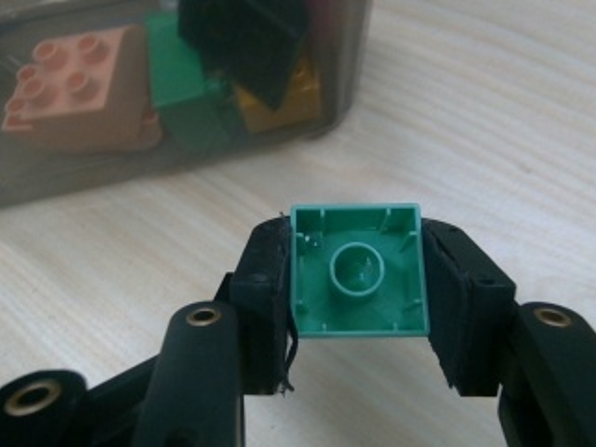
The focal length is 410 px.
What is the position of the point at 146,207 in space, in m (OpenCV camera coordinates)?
(-0.064, -0.007, 0.174)

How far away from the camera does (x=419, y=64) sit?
0.613 ft

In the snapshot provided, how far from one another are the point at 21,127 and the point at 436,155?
0.519ft

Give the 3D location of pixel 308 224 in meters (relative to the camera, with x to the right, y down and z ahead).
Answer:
(0.003, 0.000, 0.102)

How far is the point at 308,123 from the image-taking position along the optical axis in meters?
0.17

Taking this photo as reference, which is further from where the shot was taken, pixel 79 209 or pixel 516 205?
pixel 79 209

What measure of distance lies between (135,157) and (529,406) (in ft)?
0.53

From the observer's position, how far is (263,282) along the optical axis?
0.242 feet

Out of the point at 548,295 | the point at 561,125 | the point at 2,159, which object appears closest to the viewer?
the point at 548,295

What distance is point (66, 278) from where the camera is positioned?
165 millimetres

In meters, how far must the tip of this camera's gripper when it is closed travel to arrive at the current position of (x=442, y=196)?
0.07

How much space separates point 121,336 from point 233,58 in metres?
0.11

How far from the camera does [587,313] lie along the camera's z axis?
0.448ft

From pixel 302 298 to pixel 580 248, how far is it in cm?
11.6

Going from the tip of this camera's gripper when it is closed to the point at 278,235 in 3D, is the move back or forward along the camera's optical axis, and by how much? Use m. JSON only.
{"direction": "back", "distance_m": 0.018}

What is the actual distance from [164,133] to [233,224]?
4.5 centimetres

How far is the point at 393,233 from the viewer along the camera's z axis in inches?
4.06

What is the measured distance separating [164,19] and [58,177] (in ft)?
0.27

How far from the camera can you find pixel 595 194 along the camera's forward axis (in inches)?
6.02

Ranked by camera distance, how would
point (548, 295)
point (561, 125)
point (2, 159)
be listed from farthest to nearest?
point (2, 159), point (561, 125), point (548, 295)

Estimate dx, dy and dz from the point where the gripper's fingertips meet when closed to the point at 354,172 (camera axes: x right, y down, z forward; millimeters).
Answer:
(9, -28, 57)

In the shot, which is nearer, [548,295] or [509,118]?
[548,295]

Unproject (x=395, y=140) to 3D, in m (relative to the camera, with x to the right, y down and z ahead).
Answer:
(0.042, -0.036, 0.173)

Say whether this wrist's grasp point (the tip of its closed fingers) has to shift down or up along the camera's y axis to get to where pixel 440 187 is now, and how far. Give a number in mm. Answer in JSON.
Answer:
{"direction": "up", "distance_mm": 21}

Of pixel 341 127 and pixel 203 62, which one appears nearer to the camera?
pixel 203 62

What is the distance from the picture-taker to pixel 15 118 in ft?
0.49

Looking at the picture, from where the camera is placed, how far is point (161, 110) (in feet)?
0.49
